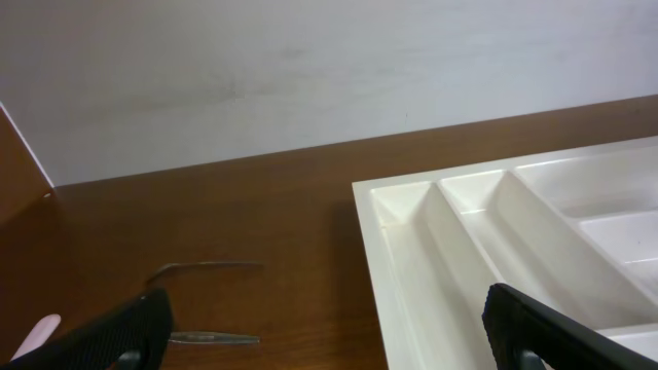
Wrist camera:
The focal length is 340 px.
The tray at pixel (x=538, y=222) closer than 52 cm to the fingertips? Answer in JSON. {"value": true}
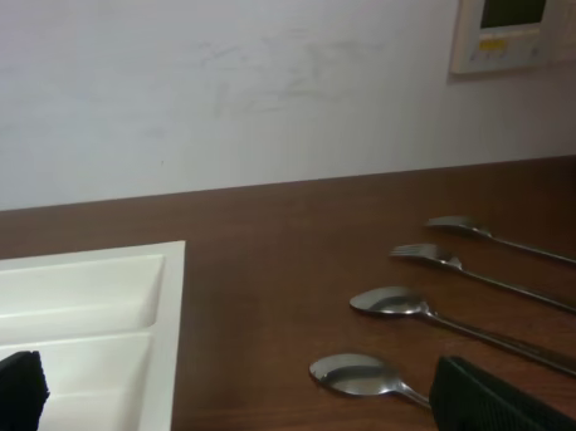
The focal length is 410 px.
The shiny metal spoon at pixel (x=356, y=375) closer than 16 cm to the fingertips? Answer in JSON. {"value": false}
